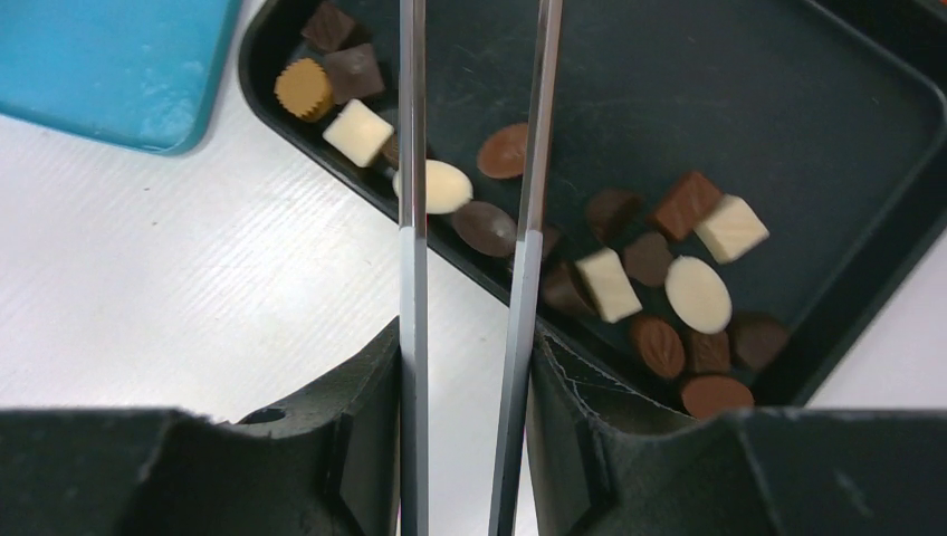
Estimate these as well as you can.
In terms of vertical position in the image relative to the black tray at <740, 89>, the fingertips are further down.
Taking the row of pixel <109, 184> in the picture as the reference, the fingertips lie below it.
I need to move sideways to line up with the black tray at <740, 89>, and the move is 146 mm right.
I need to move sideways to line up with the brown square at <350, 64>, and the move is 62 mm left.
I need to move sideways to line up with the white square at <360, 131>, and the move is 57 mm left.
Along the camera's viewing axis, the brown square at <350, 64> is 251 mm out.
